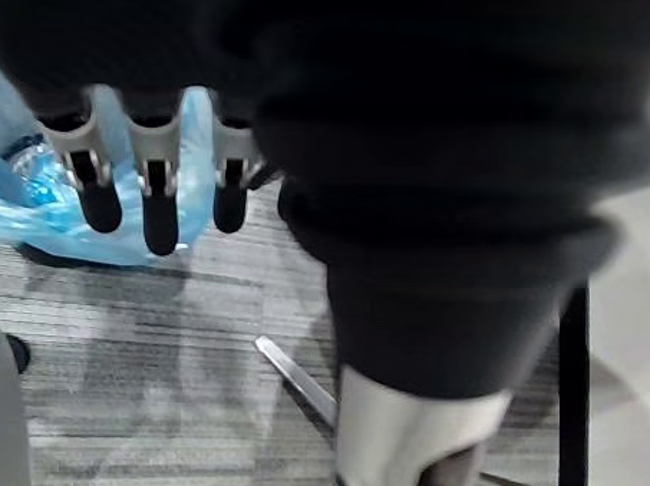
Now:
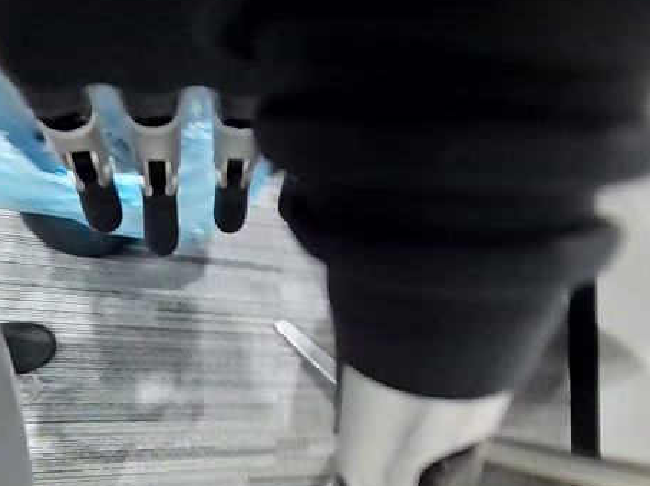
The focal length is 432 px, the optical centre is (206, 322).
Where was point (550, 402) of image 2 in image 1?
[538, 428]
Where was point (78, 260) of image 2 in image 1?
[54, 271]
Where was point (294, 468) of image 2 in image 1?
out of view
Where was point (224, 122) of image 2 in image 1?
on the gripper
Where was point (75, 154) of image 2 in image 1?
on the gripper
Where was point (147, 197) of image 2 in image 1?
on the gripper
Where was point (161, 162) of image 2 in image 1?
on the gripper
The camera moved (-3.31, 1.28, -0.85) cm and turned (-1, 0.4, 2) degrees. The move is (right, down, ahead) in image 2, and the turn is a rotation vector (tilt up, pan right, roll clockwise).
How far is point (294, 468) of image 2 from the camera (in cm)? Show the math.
In image 1: out of view, so can't triangulate
Estimated depth ≈ 64.9 cm
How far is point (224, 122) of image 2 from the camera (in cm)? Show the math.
In image 1: it moves with the camera, so can't triangulate
Estimated depth ≈ 12.9 cm
